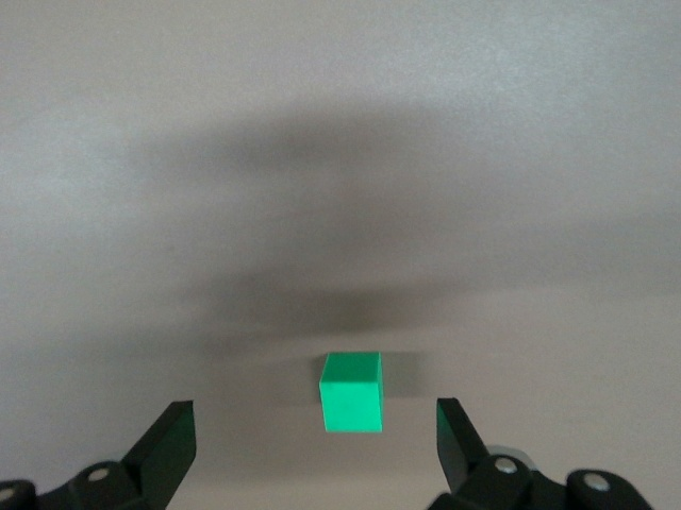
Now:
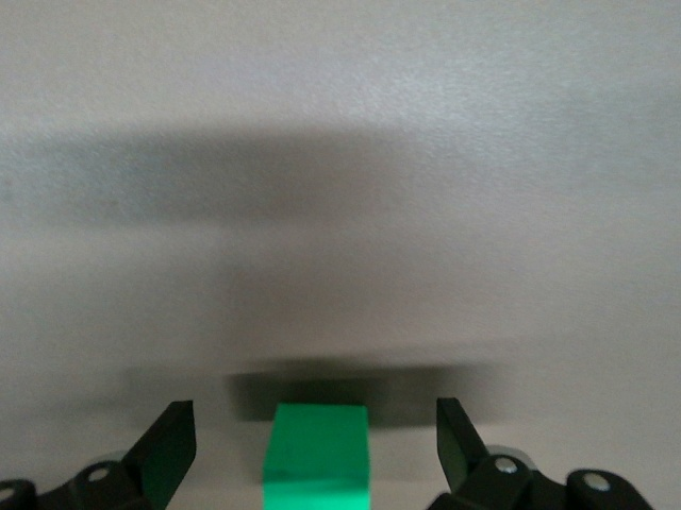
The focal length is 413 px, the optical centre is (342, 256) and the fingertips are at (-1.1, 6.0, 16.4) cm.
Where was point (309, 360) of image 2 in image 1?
[347, 331]
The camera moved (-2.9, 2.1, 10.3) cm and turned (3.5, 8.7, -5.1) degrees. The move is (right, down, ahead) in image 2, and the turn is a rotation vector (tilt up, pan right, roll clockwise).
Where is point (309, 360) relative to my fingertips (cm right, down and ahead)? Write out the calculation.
In image 1: (347, 331)
Lens distortion: small
Without the rotation = (347, 331) rotated by (-3.5, -8.7, 5.1) degrees = (276, 356)
Parallax in x = 276 - 309 = -33 px
Pixels from centre = 276 - 342 = -66 px
Depth = (focal length * move right - pixels from centre * move ahead) / parallax = (413 * (-2.9) - (-66) * 10.3) / (-33) = (-1197.7 - (-679.8)) / (-33) = -517.9 / (-33) = 15.7 cm
Right of the camera = (x - centre x) * depth / focal length = (309 - 342) * 15.7 / 413 = -1.3 cm
Down from the camera = (y - centre y) * depth / focal length = (360 - 256) * 15.7 / 413 = 4.0 cm
Offset = (right, down, depth) - fingertips = (-1.3, 4.0, 15.7) - (-1.1, 6.0, 16.4) = (-0.2, -2.0, -0.7) cm
Between the fingers? no
